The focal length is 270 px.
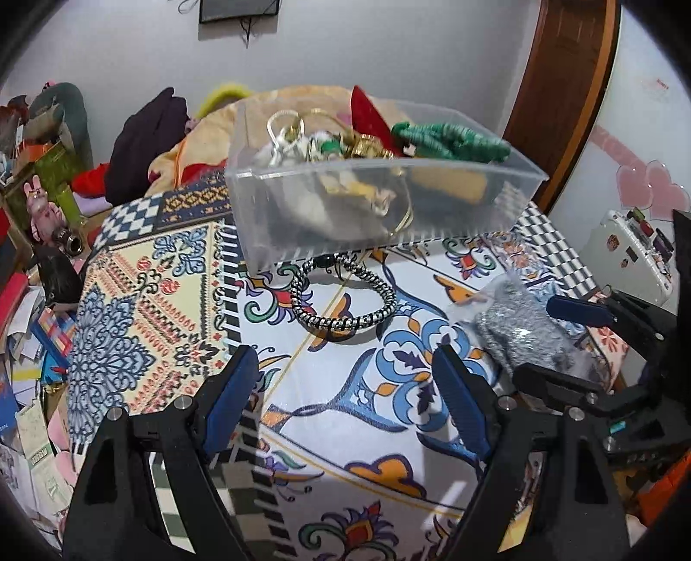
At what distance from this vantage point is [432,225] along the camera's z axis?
7.56 inches

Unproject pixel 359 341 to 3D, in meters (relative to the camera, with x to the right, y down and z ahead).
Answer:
(0.008, 0.035, 0.149)

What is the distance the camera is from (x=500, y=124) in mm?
1763

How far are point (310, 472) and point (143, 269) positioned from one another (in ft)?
0.605

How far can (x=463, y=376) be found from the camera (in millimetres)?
86

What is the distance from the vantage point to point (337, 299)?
0.543ft

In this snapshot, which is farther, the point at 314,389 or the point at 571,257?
the point at 571,257

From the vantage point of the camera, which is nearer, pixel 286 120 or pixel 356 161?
pixel 356 161

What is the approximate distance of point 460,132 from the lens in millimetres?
185

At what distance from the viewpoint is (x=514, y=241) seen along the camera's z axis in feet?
0.748

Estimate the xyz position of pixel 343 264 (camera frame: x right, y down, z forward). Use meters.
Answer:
(-0.002, -0.010, 0.183)

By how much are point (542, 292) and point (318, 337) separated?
0.197 metres

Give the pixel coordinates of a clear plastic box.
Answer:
[371, 206]

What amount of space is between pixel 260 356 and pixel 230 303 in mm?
42

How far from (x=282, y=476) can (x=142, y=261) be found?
0.185m

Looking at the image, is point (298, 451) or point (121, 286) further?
point (121, 286)

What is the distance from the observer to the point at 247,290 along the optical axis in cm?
16.3

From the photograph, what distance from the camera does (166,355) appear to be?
127 mm

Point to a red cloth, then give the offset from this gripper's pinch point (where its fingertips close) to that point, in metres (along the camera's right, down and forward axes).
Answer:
(367, 112), offset (0.016, -0.161, 0.042)
